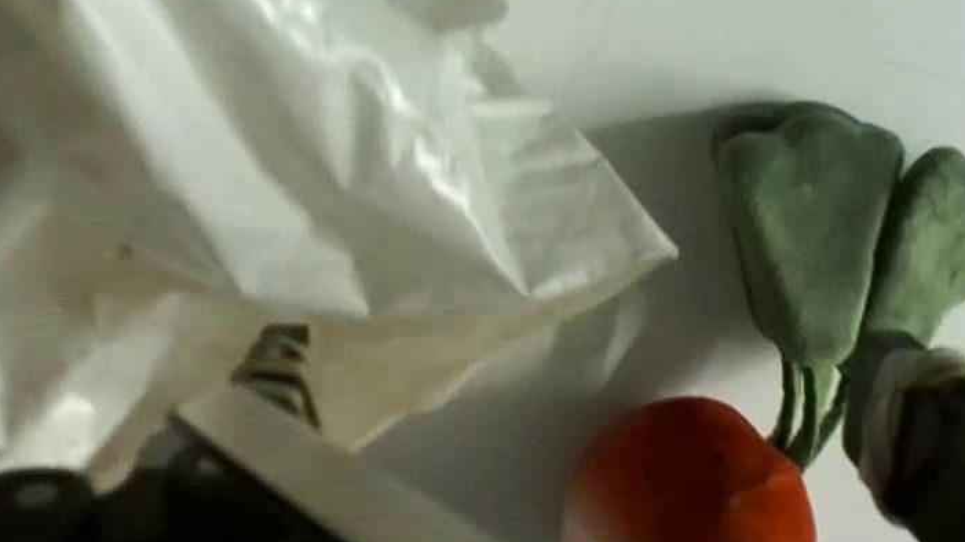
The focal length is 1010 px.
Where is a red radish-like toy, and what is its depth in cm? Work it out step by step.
Position in the image: (690, 493)
Opposite edges: (570, 490), (806, 490)
Size in the image = 806 − 570 = 236 px
True size ≈ 7.0 cm
Distance from the camera = focal length × true size ÷ size in the image = 1010 × 7.0 ÷ 236 = 30.0 cm
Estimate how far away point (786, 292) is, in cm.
29.2
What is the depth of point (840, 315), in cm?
29.5
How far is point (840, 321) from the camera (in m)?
0.295
